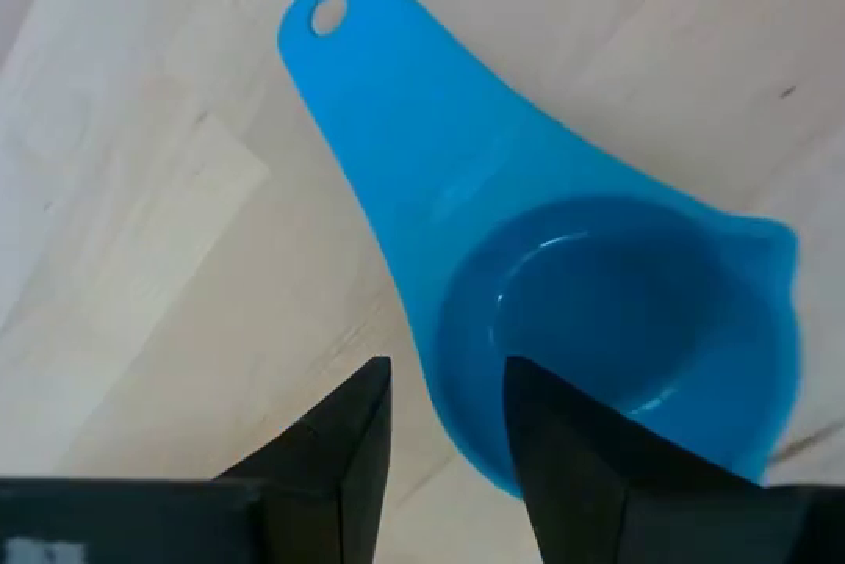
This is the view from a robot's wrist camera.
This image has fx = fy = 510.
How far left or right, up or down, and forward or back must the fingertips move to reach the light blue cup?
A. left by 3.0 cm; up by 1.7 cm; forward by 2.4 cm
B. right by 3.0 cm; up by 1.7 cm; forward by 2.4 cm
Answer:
B. right by 3.0 cm; up by 1.7 cm; forward by 2.4 cm
